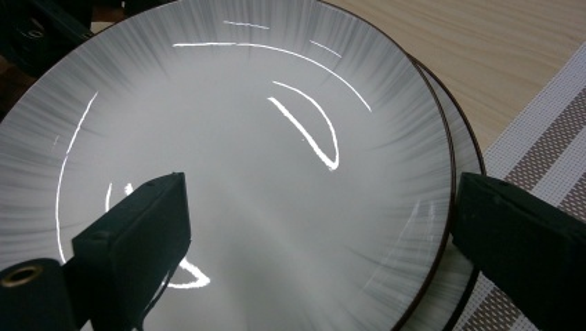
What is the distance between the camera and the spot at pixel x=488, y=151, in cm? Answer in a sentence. Along the camera's viewing axis, the spot at pixel x=488, y=151 is 15.1 centimetres out.
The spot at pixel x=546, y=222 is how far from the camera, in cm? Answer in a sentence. The distance from the camera to the spot at pixel x=546, y=222 is 6.3 centimetres.
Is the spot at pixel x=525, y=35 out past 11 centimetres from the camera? yes
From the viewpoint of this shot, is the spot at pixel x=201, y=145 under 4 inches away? no
